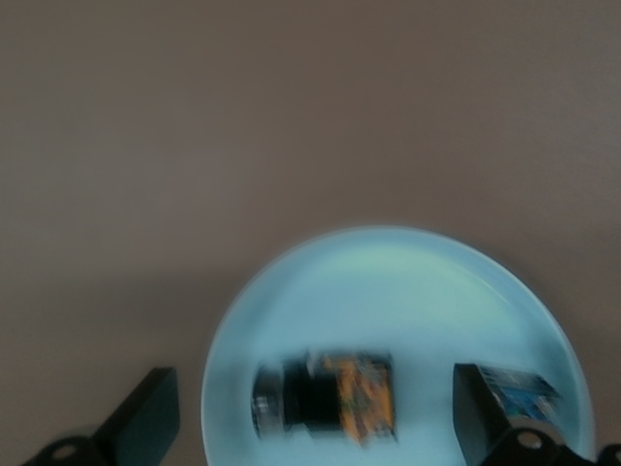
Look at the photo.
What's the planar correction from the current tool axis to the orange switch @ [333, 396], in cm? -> right: 0.4 cm, then down: 3.5 cm
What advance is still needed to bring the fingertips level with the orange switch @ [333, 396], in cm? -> about 5.1 cm
